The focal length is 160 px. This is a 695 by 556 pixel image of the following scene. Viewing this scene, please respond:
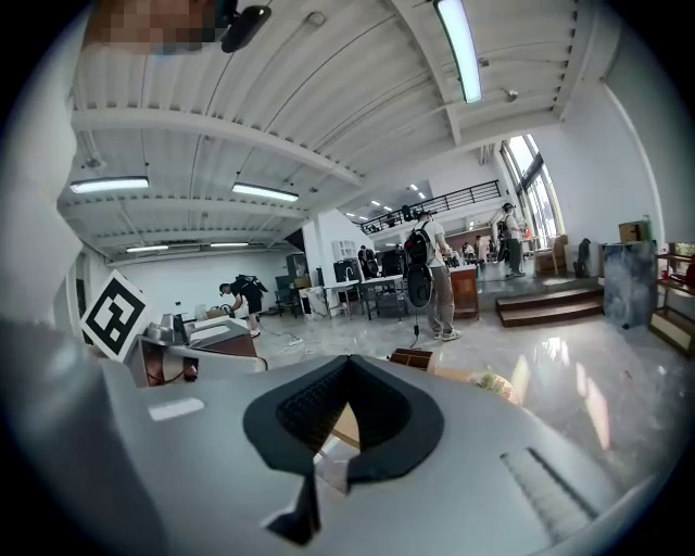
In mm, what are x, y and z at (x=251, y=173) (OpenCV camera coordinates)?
(-1537, -1600, 2075)

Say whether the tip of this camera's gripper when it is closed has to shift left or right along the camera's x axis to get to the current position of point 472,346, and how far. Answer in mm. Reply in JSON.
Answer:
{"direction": "right", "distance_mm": 1247}

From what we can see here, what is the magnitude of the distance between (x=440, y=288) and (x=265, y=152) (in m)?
2.775

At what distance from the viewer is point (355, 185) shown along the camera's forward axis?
2.897 m

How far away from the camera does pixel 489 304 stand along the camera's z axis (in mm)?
1995

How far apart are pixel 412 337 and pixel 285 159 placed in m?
3.066

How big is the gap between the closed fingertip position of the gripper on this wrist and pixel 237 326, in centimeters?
127.9

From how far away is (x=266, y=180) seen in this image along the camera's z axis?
2.394 meters

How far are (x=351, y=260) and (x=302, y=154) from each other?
2.470m

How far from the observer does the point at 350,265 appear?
3.782 metres

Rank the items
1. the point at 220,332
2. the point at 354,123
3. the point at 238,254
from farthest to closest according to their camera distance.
the point at 238,254
the point at 354,123
the point at 220,332

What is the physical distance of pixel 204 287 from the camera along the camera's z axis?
3.696 meters

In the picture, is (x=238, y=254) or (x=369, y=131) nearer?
(x=369, y=131)

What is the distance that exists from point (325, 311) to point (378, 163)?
3.342 meters

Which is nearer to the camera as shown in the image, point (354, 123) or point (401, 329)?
point (354, 123)

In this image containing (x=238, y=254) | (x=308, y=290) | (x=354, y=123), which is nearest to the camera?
(x=354, y=123)

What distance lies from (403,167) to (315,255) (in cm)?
313.0

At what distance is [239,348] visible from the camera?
80.5cm

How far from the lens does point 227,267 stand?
164.35 inches

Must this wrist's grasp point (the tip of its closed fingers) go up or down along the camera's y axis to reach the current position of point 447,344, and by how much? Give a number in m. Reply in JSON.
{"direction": "down", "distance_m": 0.700}

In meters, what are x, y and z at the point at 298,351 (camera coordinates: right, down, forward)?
(-0.742, 1.086, 2.158)

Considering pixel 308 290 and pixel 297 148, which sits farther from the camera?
pixel 308 290

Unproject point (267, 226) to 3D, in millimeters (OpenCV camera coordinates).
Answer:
(-2307, -1382, 4199)

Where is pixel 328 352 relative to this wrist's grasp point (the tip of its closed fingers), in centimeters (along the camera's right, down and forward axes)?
(-27.4, 95.6, 191.0)

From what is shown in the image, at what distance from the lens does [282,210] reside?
135.38 inches

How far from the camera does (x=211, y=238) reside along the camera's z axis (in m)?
3.603

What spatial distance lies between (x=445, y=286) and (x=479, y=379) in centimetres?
129.5
